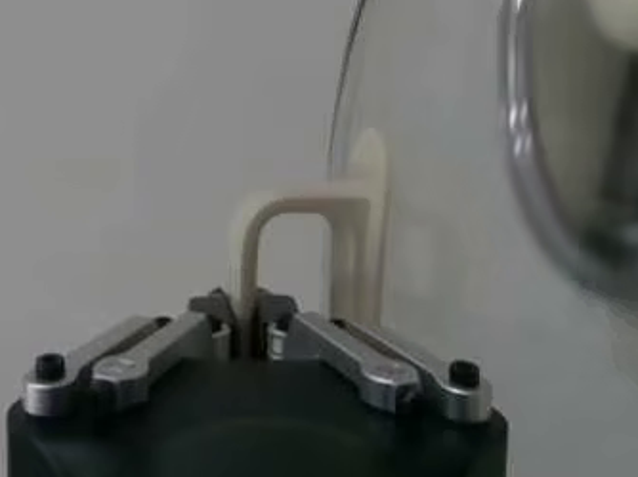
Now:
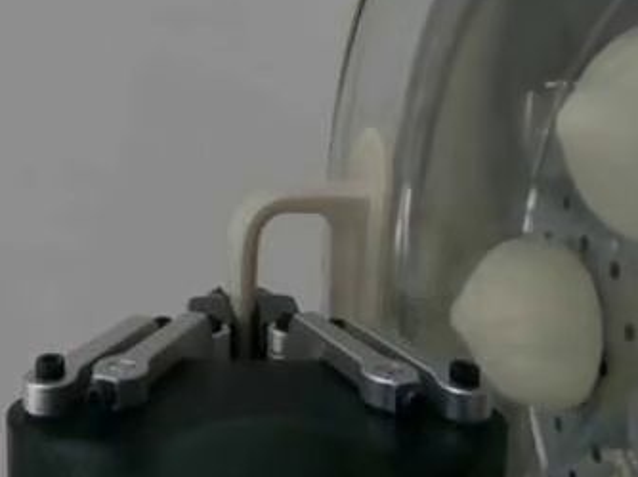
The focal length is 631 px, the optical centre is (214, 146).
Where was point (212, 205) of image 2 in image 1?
out of view
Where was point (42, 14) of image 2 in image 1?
out of view
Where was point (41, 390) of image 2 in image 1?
on the gripper
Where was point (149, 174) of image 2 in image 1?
out of view
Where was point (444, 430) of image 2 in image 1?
on the gripper
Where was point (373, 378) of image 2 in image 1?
on the gripper
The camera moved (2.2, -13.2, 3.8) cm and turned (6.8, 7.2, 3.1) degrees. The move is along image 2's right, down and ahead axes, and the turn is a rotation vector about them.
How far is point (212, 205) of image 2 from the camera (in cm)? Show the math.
In image 1: out of view, so can't triangulate
Depth by eye ≈ 48.6 cm
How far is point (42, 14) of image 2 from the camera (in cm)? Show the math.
In image 1: out of view, so can't triangulate
Depth by eye ≈ 47.0 cm
